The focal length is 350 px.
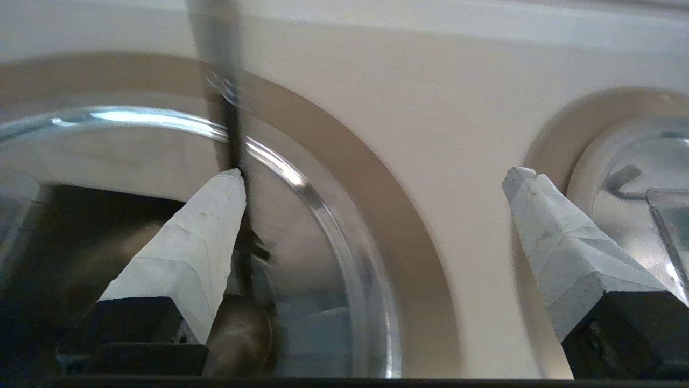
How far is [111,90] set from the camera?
180 mm

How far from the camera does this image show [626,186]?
217 millimetres

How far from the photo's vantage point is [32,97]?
173mm

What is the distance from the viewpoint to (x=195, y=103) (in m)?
0.184

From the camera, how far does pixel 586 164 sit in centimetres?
22.0

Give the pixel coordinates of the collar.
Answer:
[398, 232]

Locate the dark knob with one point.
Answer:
(240, 334)

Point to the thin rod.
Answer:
[232, 134]
